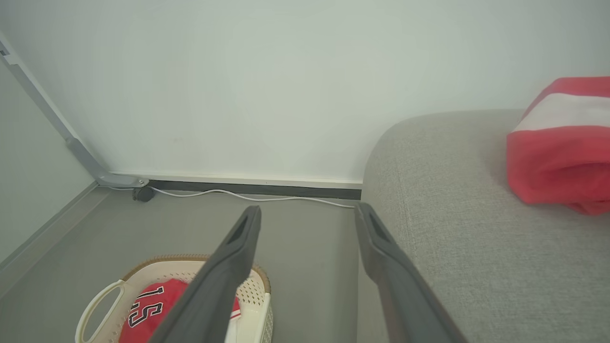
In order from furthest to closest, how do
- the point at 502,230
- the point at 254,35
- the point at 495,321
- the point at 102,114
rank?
the point at 102,114, the point at 254,35, the point at 502,230, the point at 495,321

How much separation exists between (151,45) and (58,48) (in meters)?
0.295

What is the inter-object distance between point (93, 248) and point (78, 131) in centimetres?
40.9

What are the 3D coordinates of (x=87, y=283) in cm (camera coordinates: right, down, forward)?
(-59.4, 25.9, 61.5)

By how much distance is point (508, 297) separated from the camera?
151 mm

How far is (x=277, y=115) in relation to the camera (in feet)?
1.984

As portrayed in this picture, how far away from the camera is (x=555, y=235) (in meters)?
0.169

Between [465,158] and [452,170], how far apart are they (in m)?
0.025

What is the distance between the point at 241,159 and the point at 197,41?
0.328 metres

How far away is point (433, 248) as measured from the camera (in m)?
0.200

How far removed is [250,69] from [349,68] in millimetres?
224

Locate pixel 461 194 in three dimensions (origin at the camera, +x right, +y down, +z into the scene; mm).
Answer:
(155, 4, 228)

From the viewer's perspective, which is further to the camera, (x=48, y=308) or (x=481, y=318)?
(x=48, y=308)

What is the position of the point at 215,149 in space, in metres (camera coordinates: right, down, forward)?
(-0.277, -0.126, 0.725)

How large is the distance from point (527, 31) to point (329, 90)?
377 mm

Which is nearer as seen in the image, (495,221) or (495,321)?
(495,321)

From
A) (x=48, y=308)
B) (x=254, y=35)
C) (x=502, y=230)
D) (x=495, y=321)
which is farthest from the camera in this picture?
(x=48, y=308)

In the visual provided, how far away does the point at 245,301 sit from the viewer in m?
0.514

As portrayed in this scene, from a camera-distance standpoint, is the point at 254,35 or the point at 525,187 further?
the point at 254,35

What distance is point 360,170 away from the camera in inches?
26.88

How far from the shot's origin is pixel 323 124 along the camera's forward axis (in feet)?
1.971

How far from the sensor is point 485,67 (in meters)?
0.445

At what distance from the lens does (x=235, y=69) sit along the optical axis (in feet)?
1.779
